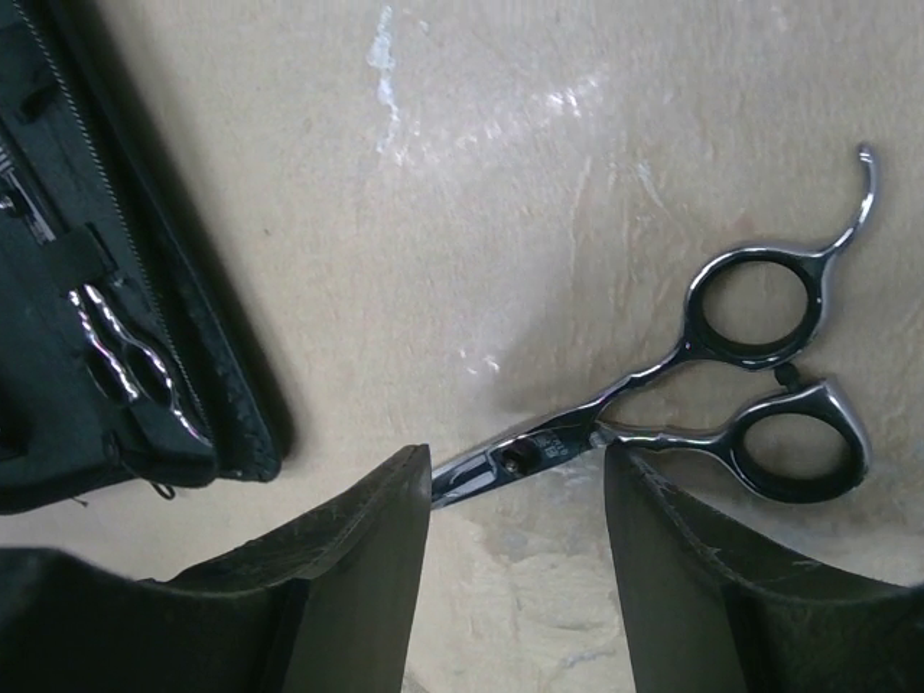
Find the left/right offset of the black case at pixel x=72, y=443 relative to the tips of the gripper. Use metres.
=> 0.185 left
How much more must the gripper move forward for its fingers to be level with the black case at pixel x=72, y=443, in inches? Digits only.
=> 2.6
